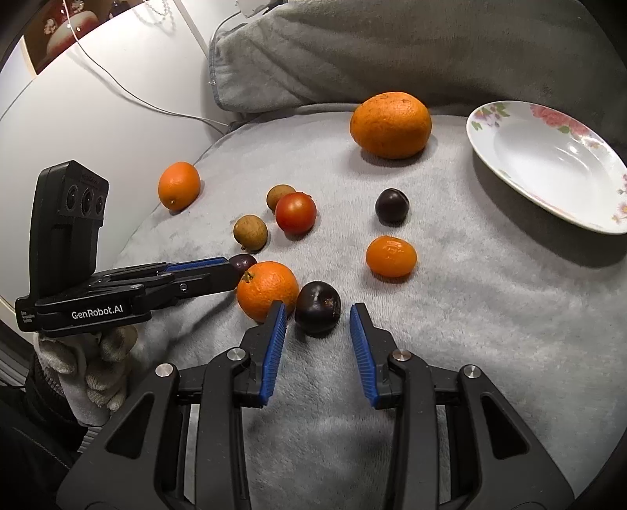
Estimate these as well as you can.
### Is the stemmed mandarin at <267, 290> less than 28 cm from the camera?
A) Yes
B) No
A

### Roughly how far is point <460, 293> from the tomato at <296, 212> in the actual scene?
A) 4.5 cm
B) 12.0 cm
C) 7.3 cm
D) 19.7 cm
B

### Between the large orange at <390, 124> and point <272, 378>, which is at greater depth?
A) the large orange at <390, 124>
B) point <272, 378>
A

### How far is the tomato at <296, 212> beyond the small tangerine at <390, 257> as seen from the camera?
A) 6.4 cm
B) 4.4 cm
B

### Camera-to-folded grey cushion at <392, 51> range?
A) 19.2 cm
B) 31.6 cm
A

